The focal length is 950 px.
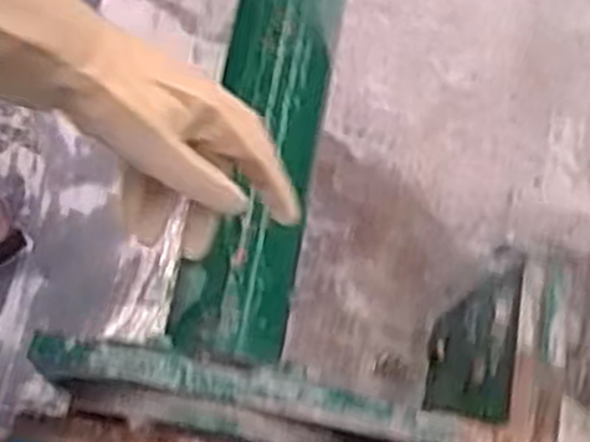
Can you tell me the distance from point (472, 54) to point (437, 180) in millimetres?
222

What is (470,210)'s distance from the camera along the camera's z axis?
141.3 centimetres

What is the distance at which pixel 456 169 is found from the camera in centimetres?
143.5

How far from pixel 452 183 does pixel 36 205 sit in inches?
23.95

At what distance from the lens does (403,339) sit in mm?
1356

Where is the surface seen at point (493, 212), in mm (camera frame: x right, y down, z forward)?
(290, -12, 1418)

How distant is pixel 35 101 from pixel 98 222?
881 millimetres

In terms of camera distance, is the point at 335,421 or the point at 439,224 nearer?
the point at 335,421

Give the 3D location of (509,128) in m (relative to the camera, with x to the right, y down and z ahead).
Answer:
(0.324, -0.140, 1.468)

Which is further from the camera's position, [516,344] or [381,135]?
[381,135]

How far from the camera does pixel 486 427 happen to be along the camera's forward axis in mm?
602

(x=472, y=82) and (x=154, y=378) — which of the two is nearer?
(x=154, y=378)

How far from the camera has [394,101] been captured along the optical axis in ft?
4.78

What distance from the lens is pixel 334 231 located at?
1399 millimetres

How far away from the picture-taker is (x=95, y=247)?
1323 mm

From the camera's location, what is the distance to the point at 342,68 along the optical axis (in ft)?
4.76

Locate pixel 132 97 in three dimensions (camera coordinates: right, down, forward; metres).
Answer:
(-0.082, -0.063, 0.477)

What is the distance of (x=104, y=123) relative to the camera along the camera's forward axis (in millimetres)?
481

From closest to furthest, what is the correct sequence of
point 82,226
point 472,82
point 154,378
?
point 154,378
point 82,226
point 472,82

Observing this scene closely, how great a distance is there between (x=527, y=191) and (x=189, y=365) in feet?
3.13

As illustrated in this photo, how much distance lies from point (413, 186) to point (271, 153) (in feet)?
2.94

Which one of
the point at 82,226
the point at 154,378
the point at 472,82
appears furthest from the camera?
the point at 472,82

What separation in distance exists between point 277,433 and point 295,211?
14.0 cm
